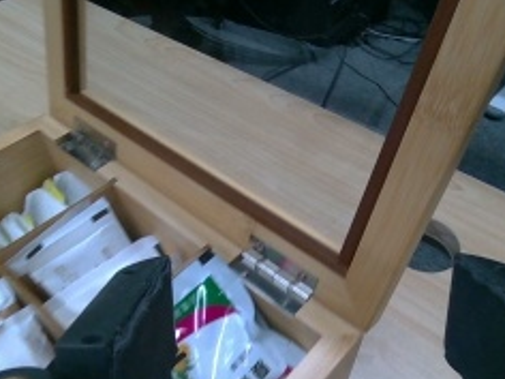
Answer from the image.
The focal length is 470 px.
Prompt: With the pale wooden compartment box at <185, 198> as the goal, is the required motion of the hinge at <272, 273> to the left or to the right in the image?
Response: left

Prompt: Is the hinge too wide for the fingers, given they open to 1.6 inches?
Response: No.

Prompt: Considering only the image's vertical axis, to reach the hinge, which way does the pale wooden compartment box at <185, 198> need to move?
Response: down

